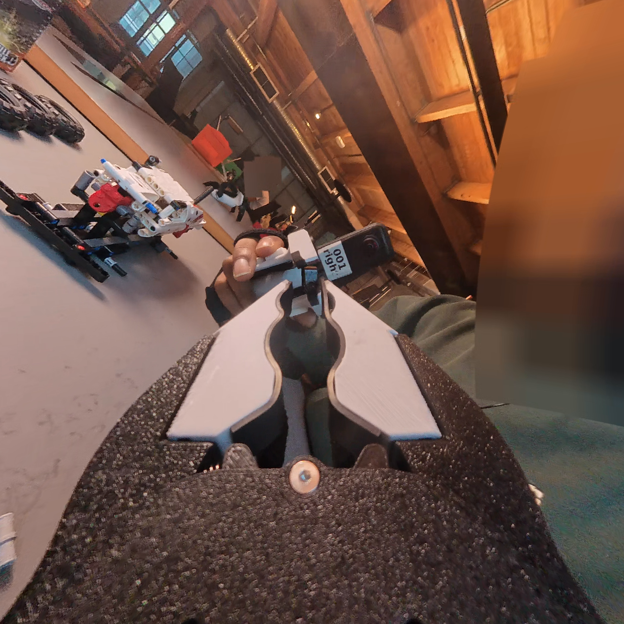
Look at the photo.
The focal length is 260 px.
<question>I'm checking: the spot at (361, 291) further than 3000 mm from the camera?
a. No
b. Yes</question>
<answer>b.</answer>
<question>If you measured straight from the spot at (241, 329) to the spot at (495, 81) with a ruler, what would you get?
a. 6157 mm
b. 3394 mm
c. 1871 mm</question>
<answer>b.</answer>
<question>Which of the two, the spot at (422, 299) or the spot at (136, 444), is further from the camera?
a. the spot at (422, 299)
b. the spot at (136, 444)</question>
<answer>a.</answer>
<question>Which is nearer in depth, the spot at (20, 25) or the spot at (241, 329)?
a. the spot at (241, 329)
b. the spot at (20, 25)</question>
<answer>a.</answer>
